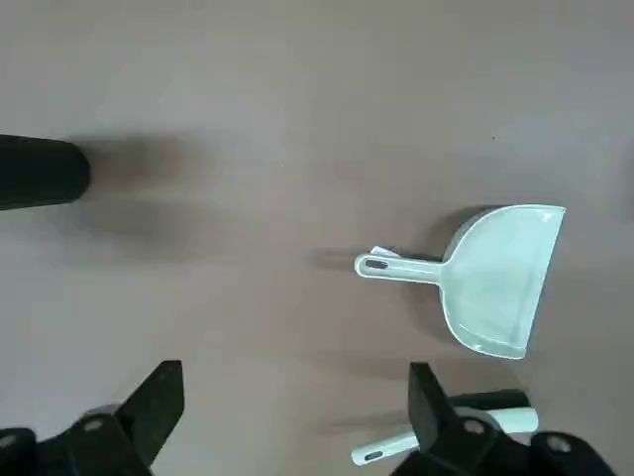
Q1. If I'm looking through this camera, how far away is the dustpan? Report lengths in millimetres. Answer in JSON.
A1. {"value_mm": 573}

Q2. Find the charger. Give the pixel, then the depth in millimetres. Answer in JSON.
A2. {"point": null, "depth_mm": null}

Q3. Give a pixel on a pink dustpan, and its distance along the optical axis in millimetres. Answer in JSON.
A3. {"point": null, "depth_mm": null}

